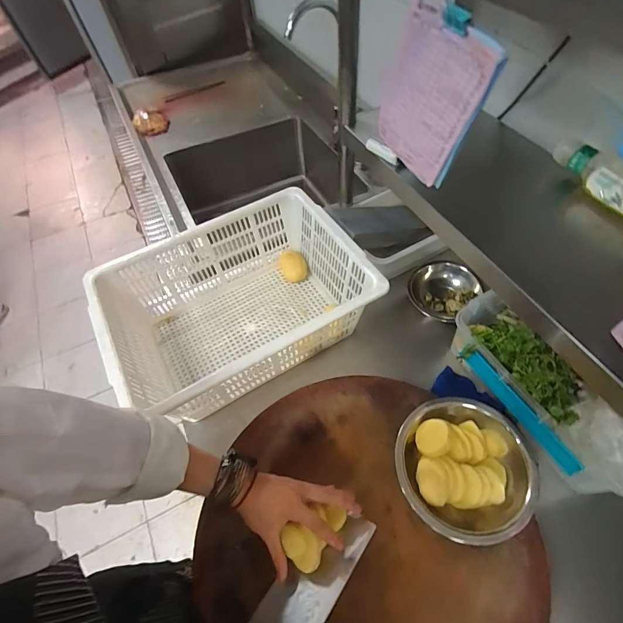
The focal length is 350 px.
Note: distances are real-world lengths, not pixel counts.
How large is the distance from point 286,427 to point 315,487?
122mm

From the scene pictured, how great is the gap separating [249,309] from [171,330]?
0.597 feet

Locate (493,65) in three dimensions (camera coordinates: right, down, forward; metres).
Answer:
(0.194, -0.261, 0.377)

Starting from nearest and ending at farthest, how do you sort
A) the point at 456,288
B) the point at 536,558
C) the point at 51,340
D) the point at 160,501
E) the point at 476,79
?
the point at 476,79 < the point at 536,558 < the point at 456,288 < the point at 160,501 < the point at 51,340

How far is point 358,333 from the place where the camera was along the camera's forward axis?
82.5 centimetres

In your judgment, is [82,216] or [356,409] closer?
[356,409]

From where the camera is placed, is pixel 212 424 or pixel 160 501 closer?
pixel 212 424

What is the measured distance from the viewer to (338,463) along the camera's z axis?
55.4cm

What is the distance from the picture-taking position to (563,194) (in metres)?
0.603

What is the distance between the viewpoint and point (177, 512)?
4.232 feet

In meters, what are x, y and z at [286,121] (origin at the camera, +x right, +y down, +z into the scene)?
(-0.090, -0.700, 1.341)

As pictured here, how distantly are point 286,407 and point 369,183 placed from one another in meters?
0.794

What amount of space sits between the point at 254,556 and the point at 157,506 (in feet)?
3.314

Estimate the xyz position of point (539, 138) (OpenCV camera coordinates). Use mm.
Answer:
(451, -339, 689)

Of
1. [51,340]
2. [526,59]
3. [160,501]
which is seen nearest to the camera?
[526,59]

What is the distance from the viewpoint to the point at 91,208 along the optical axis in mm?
2362

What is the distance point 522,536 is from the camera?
1.499 feet

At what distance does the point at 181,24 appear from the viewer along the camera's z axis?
171.3 centimetres

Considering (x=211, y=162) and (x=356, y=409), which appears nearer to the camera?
(x=356, y=409)

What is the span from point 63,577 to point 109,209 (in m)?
2.477

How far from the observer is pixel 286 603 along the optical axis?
1.476 ft

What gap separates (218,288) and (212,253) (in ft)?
0.304

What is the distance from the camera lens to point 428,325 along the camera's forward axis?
83.1cm
